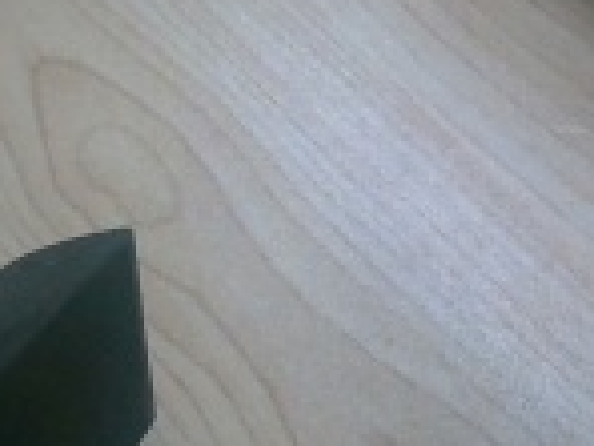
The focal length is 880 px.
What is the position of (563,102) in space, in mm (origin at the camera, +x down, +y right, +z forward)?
(-21, 47, 148)

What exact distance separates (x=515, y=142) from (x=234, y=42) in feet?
0.186

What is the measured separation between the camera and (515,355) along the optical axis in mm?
131

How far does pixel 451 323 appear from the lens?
0.135 metres

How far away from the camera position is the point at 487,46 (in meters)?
0.156

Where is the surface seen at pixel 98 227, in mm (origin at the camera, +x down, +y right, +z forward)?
(1, -32, 156)

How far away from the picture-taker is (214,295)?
0.146 meters

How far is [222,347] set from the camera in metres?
0.142

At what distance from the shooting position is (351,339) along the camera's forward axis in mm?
138

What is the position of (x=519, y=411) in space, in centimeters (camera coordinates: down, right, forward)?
(2.8, 3.3, 12.7)

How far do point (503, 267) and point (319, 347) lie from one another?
0.104ft

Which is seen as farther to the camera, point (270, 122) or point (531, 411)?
point (270, 122)

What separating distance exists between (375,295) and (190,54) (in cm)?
6.1

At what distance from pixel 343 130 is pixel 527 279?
0.139 feet

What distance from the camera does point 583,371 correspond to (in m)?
0.128

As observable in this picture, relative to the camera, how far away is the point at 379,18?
0.537ft

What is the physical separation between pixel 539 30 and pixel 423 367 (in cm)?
6.7

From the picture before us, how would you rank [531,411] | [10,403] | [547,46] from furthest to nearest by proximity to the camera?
1. [547,46]
2. [531,411]
3. [10,403]

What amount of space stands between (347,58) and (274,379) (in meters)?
0.060

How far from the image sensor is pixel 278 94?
16.0 cm

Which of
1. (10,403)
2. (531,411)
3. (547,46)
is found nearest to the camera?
(10,403)

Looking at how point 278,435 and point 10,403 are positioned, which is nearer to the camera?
point 10,403
